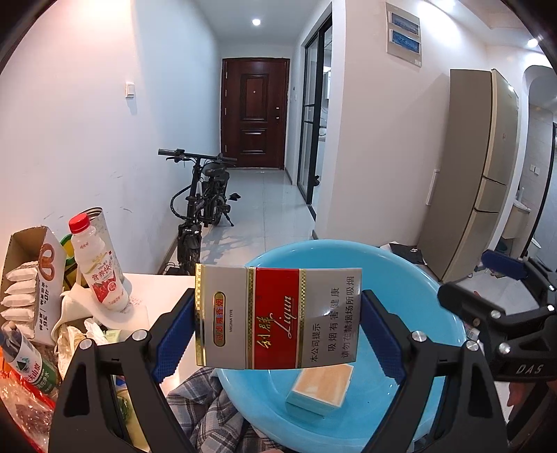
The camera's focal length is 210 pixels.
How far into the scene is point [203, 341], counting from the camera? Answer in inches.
4 in
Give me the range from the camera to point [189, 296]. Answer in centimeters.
10 cm
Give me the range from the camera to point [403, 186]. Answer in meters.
1.43 m
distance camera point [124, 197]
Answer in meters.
0.92 m
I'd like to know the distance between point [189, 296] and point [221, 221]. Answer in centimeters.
209 cm
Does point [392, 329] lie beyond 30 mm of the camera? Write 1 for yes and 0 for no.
1
